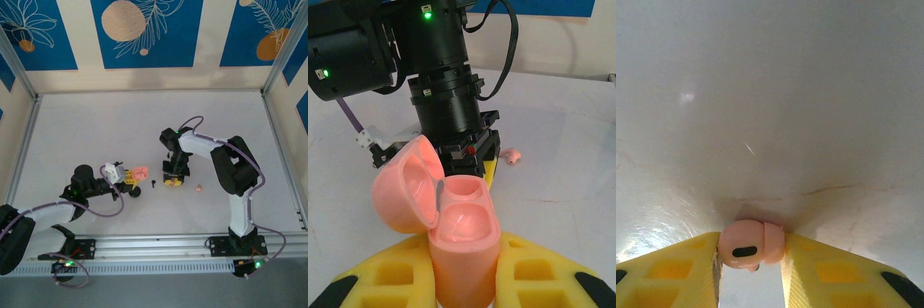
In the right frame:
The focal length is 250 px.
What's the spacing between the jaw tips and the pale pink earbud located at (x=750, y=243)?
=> 0.018 meters
